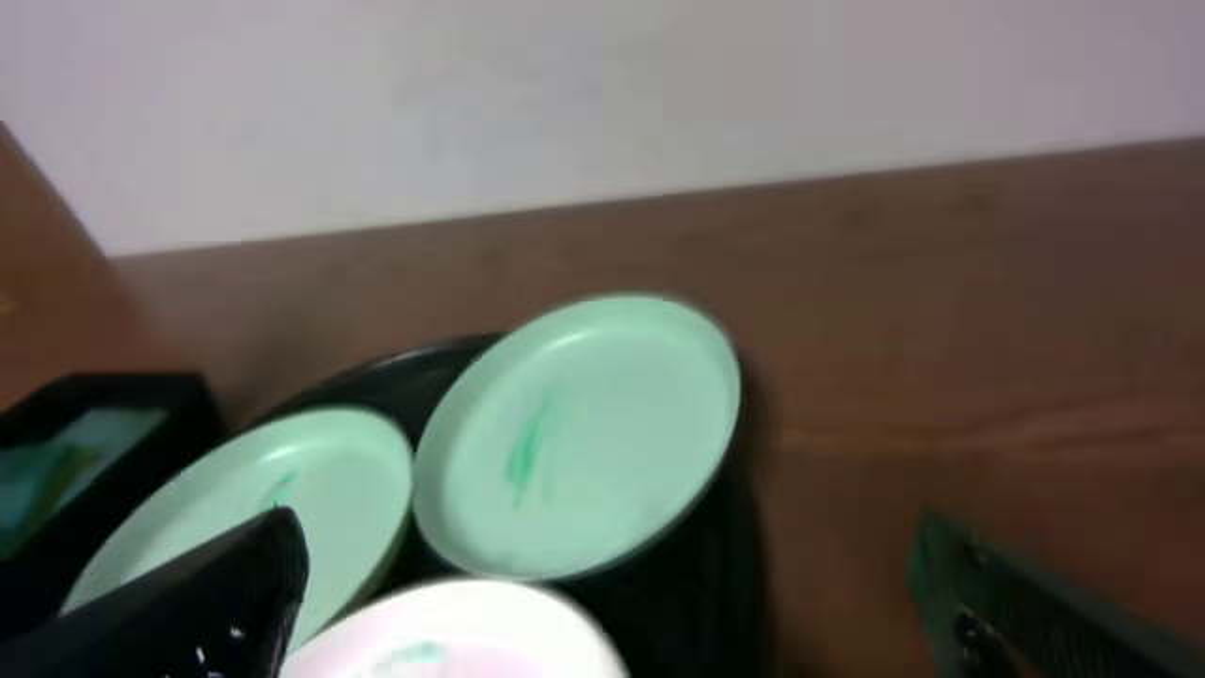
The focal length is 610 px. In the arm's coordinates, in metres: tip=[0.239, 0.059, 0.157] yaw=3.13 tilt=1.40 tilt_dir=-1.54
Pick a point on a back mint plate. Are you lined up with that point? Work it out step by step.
Back mint plate: pixel (575, 434)
Spot straight below the gripper: below the picture
Offset right in the picture ≈ -0.050 m
Offset up in the picture ≈ 0.183 m
Picture right, in the arm's axes = (cos(yaw), sin(yaw)) = (cos(3.13), sin(3.13)) = (-1.000, 0.012)
Picture up, in the arm's axes = (-sin(yaw), cos(yaw)) = (-0.012, -1.000)
Move = offset right × picture right + offset up × picture up = -0.050 × (-1.000, 0.012) + 0.183 × (-0.012, -1.000) = (0.048, -0.184) m
New position = tip + move = (0.239, 0.059) + (0.048, -0.184) = (0.287, -0.125) m
Length of the move = √(0.048² + (-0.184)²) = 0.190 m
Lined up (within 0.02 m)? 0.190 ≥ 0.02, so no
